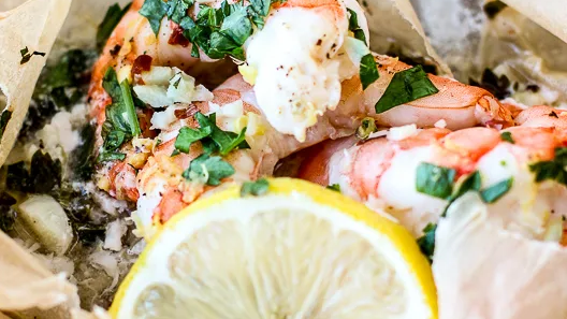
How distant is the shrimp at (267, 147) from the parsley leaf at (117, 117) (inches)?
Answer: 1.2 inches
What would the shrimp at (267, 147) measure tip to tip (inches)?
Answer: 2.8 inches
